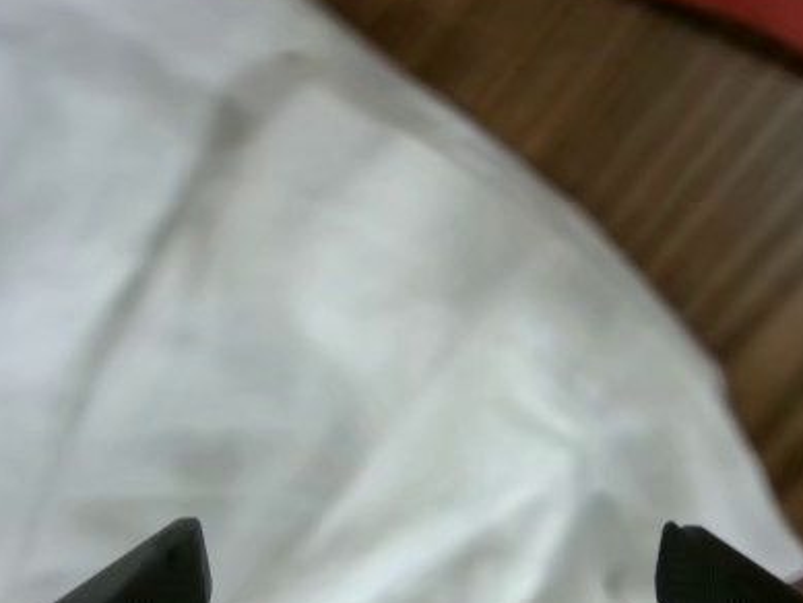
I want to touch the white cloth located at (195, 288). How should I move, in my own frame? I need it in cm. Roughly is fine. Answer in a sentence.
Relative to the gripper's fingertips, the white cloth is positioned 6 cm to the left, 1 cm up and 8 cm forward.
